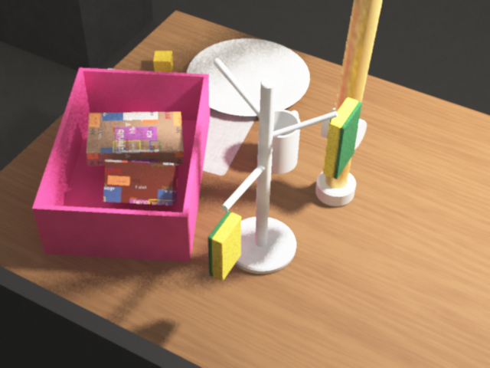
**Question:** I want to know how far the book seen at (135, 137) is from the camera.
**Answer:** roughly 1.48 m

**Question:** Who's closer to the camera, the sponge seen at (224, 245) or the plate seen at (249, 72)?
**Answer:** the sponge

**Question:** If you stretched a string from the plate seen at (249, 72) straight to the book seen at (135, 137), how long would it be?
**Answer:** roughly 0.39 m

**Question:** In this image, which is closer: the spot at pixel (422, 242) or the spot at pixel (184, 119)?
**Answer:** the spot at pixel (422, 242)

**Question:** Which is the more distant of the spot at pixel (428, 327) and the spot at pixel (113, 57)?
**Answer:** the spot at pixel (113, 57)

